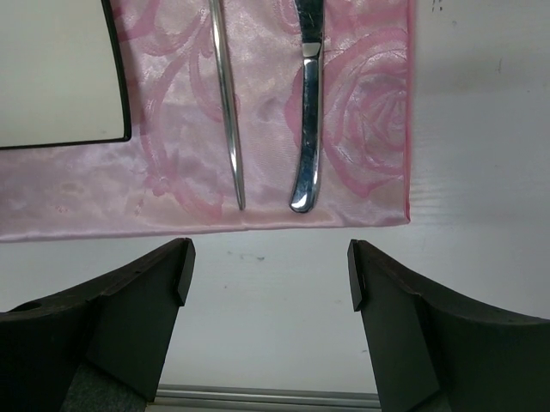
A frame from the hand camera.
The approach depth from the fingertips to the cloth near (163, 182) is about 9.0 centimeters.
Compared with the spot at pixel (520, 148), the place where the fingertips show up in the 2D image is lower.
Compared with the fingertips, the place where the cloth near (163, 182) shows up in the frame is higher.
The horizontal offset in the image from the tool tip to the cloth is 8.3 centimeters to the left.
